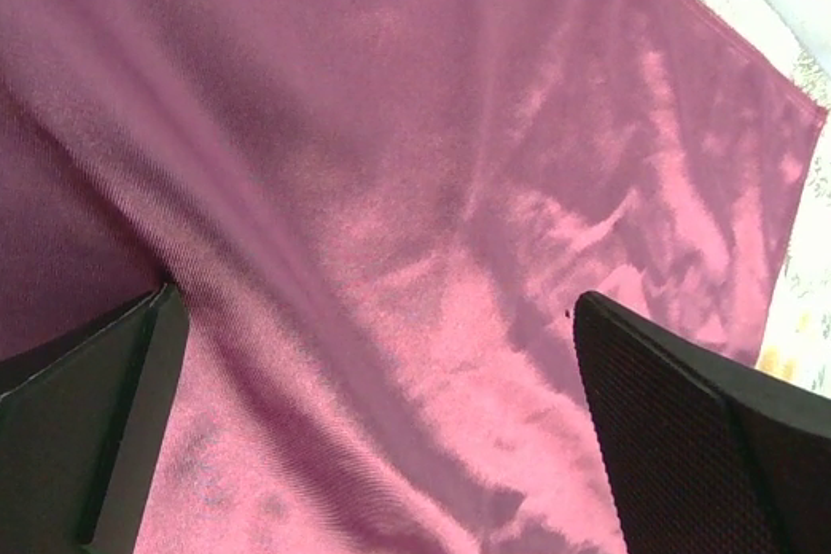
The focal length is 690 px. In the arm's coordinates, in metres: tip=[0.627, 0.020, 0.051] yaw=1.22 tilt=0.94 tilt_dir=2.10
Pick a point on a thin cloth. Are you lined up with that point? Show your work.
Thin cloth: pixel (282, 62)
Where the gripper would land, going straight down: (295, 269)
Error right in the image ≈ -0.003 m
Error up in the image ≈ 0.050 m
Image right, in the arm's axes = (cos(yaw), sin(yaw)) = (cos(1.22), sin(1.22)) = (0.344, 0.939)
Image up, in the arm's axes = (-sin(yaw), cos(yaw)) = (-0.939, 0.344)
Move = error right × image right + error up × image up = -0.003 × (0.344, 0.939) + 0.050 × (-0.939, 0.344) = (-0.048, 0.014) m
New position = tip + move = (0.627, 0.020) + (-0.048, 0.014) = (0.579, 0.034) m
Length of the move = √((-0.048)² + 0.014²) = 0.050 m
Lined up (within 0.02 m)? 0.050 ≥ 0.02, so no
